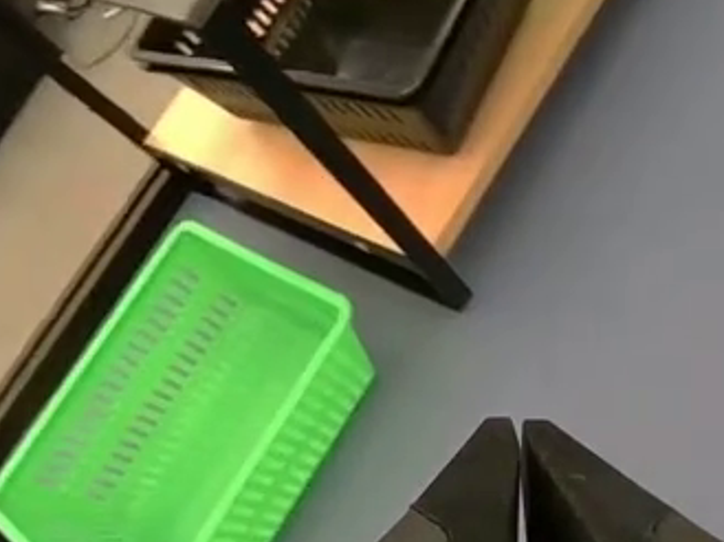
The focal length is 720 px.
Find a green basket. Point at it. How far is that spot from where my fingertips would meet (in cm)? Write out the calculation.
Where the fingertips would meet: at (515, 459), depth ≈ 11.0 cm
Green basket: at (152, 479), depth ≈ 35.0 cm
Ahead = object depth - fingertip depth = 35.0 - 11.0 = 24.0 cm
Right of the fingertips ≈ -15.6 cm
Down from the fingertips ≈ 5.2 cm
Straight-line distance = √(ahead² + right² + down²) = √(24.0² + (-15.6)² + 5.2²) = 29.1 cm
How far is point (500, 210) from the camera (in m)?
0.342
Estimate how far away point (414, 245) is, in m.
0.281
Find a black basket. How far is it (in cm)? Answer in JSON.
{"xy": [388, 9], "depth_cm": 35.4}
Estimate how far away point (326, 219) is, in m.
0.319
